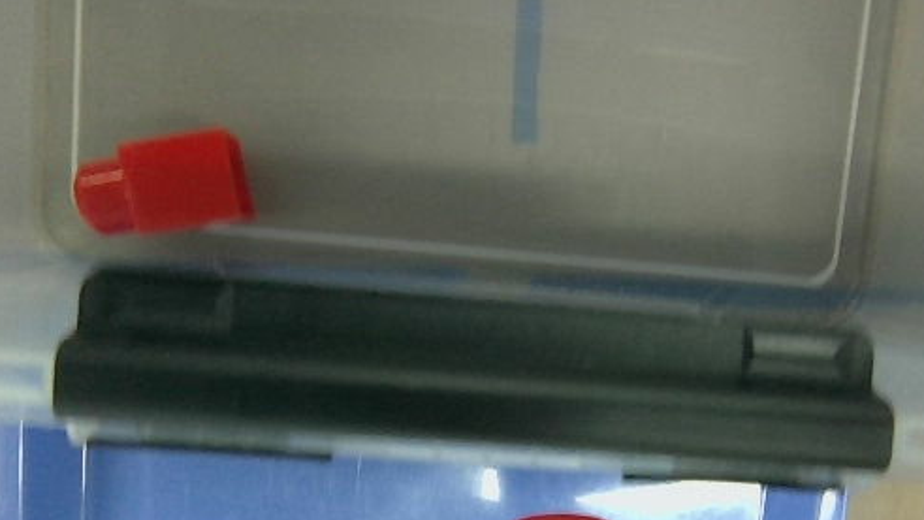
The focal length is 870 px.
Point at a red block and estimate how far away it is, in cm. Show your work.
Pixel: (181, 181)
Edge pixels: (77, 198), (244, 171)
Size in the image = sqrt((244 - 77)^2 + (198 - 171)^2) = 169 px
True size ≈ 5.8 cm
Distance from the camera = focal length * true size / size in the image = 870 * 5.8 / 169 = 29.9 cm
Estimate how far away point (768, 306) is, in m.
0.363
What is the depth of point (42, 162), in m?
0.327
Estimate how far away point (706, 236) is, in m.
0.357
